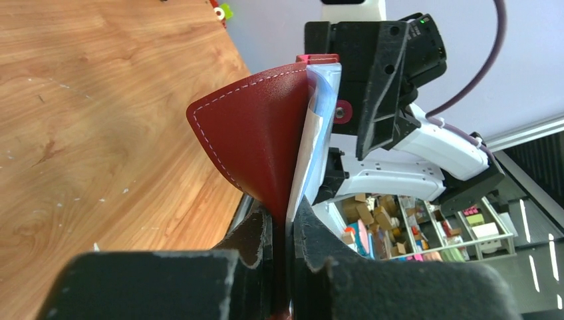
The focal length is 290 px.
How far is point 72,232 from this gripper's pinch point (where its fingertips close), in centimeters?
19.0

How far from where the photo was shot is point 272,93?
0.372 feet

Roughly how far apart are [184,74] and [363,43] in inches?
11.81

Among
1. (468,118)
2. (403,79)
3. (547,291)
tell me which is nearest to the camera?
(403,79)

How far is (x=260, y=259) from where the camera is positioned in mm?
69

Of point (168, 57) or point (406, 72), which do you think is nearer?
point (406, 72)

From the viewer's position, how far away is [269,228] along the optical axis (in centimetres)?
9.6

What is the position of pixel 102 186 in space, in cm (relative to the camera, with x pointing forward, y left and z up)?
(26.2, 17.0, -2.2)

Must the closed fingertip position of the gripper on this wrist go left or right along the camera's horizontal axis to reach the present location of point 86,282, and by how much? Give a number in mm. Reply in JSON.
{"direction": "left", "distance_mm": 21}

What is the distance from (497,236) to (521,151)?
1453 millimetres

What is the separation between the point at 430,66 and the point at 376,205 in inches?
178.37

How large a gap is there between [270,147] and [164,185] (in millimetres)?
256

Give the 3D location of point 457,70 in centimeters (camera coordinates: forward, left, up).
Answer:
(66.3, -39.5, 21.5)

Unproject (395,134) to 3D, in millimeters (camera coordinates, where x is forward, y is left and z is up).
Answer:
(386, -145, 38)

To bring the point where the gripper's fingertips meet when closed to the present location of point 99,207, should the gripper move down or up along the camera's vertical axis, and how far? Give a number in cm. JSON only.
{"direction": "down", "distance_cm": 2.2}

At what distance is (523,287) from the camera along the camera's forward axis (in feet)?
12.194

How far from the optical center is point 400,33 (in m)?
0.228

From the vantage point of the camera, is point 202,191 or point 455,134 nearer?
point 202,191

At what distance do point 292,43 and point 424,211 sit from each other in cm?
454.9

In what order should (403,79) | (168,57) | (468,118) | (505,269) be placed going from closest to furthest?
(403,79)
(168,57)
(468,118)
(505,269)

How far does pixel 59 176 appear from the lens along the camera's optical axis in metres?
0.231

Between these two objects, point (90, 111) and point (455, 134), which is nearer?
point (90, 111)

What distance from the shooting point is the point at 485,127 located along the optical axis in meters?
0.732

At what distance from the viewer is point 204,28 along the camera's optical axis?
0.553 m

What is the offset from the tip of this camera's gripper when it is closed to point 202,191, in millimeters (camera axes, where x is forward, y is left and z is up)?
(236, 112, -21)

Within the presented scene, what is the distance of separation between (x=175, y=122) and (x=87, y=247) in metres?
0.197

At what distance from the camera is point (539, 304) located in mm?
3565
